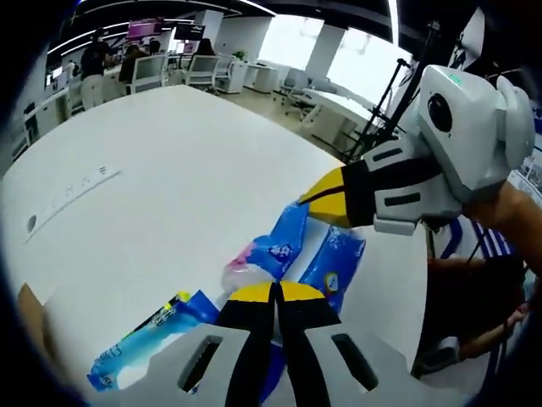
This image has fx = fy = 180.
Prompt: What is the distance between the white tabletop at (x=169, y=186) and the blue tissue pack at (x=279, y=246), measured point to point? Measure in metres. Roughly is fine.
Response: 0.20 metres

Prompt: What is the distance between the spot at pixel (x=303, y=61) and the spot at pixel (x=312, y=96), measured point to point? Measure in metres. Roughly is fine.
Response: 3.24 metres

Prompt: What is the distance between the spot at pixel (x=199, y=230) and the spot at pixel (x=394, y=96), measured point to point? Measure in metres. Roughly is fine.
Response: 1.69 metres

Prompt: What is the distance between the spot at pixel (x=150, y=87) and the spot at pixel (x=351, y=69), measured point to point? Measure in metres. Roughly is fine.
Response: 4.18 metres

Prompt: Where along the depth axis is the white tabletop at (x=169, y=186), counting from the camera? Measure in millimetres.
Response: 234 millimetres

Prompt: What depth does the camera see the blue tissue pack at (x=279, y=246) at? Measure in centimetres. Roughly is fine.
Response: 13 centimetres

